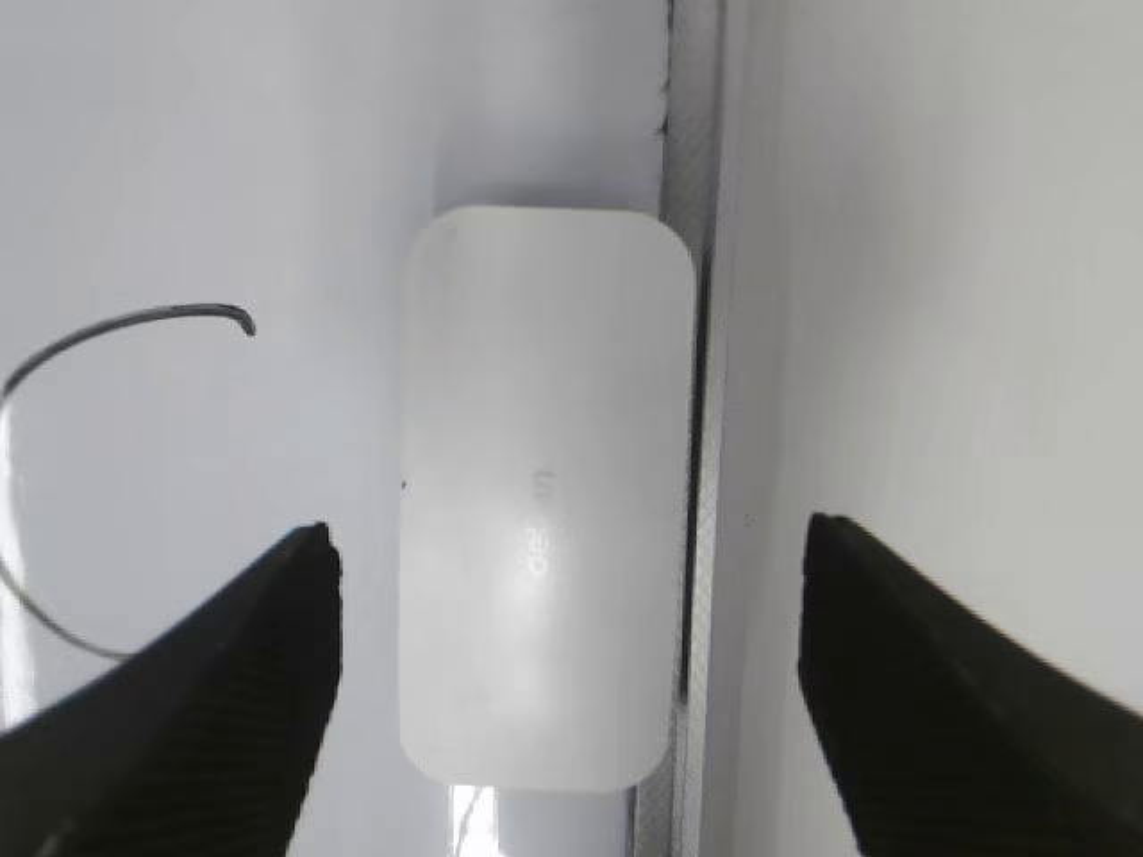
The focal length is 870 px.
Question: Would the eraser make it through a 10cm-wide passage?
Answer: yes

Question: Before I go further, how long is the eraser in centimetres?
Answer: about 13.7cm

